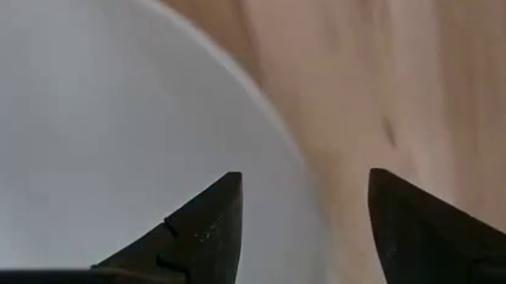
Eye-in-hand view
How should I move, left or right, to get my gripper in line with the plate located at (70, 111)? left
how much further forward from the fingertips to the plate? approx. 6.3 cm
